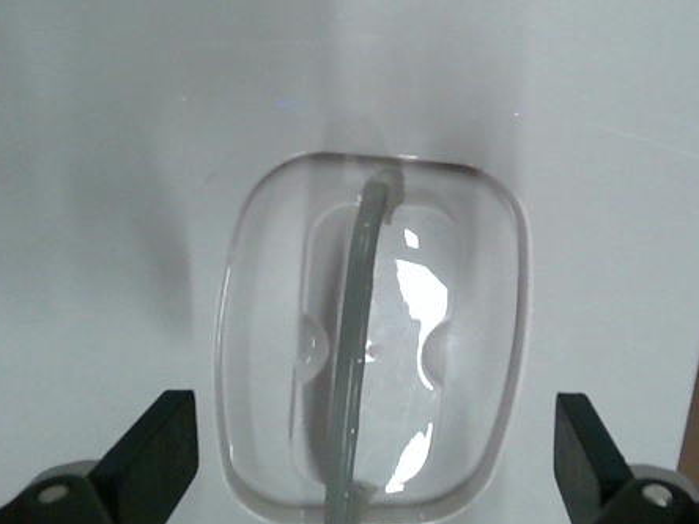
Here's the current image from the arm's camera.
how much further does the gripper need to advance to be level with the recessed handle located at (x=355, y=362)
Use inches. about 1 inch
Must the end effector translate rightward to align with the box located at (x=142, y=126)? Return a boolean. false
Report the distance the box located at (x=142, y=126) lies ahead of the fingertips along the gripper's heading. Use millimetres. about 16 millimetres
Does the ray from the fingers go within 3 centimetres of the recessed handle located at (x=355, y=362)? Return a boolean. true
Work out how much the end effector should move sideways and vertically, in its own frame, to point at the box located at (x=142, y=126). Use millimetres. left by 67 millimetres, then up by 81 millimetres
